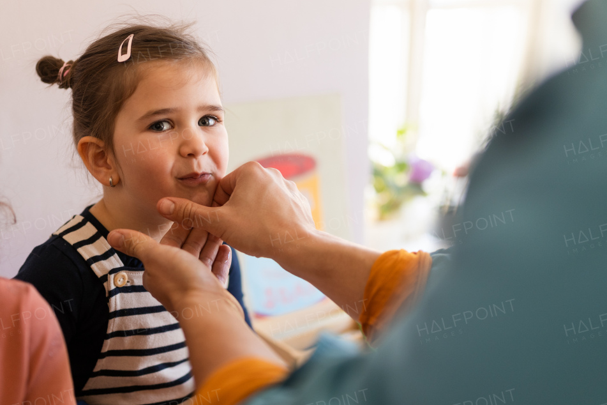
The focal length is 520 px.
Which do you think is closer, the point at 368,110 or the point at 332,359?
the point at 332,359

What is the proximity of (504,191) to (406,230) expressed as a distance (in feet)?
4.03

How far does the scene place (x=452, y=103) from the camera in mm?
1417

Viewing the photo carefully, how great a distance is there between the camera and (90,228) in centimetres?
61

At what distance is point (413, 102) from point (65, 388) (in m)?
1.23

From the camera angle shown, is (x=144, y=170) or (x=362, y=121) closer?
(x=144, y=170)

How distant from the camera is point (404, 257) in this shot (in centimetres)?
59

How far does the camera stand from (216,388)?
15.5 inches

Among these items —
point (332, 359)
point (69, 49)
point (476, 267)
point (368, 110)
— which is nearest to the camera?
point (476, 267)

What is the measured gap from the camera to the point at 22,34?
1.88 feet

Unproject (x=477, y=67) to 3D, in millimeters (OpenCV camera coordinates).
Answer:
(428, -334, 1326)

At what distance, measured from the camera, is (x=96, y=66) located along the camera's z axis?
62 centimetres

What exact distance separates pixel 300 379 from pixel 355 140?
0.84 m

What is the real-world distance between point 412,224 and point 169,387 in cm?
106

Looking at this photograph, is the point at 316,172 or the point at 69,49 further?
the point at 316,172

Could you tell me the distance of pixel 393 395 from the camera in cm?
34

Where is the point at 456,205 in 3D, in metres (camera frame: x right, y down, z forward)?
(0.12, 0.00, 0.42)

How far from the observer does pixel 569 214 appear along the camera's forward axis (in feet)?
1.09

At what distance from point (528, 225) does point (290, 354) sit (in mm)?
828

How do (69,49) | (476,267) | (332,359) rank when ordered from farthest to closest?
(69,49) → (332,359) → (476,267)

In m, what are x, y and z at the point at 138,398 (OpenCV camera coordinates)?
(-0.20, 0.24, 0.62)

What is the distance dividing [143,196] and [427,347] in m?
0.43

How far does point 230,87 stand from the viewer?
32.4 inches
